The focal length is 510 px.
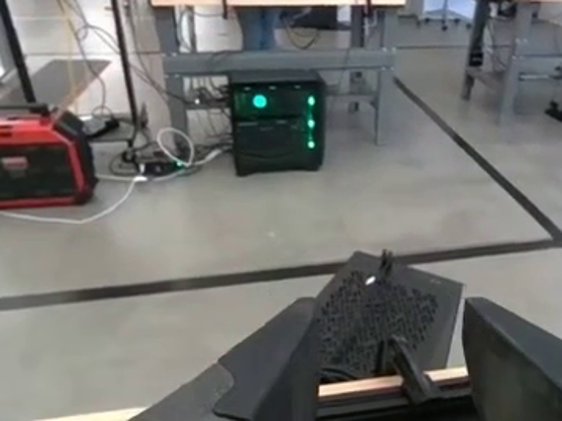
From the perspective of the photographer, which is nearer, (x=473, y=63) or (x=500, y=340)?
(x=500, y=340)

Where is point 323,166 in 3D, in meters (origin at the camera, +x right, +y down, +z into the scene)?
(0.232, -0.231, 2.713)

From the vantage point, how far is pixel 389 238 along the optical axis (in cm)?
207.8

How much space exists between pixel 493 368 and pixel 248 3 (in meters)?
2.29

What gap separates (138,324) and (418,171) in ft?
5.27

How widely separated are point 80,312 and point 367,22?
1877mm

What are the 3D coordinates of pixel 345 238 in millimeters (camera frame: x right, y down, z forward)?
(271, 119, 2096)

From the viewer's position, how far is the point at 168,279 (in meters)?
1.90

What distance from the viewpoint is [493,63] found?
3277 mm

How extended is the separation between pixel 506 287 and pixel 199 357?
109.2cm

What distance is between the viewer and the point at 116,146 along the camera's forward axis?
9.641 ft

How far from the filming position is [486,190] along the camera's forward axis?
2419 millimetres

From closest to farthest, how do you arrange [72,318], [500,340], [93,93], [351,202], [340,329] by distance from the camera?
[500,340]
[340,329]
[72,318]
[351,202]
[93,93]

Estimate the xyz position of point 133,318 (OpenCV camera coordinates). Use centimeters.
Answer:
(-47.9, 35.9, 172.8)

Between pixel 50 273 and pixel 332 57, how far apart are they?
5.235ft

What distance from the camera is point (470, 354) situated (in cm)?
9.4

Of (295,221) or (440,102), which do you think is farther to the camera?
(440,102)

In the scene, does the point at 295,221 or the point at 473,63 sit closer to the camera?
the point at 295,221

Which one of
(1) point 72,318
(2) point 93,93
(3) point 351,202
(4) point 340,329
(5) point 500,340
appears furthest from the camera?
(2) point 93,93

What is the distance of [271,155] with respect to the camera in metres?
2.62

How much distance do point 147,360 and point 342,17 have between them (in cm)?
209.7

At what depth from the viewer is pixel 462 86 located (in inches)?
149.03

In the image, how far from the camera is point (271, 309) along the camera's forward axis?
175.9 cm
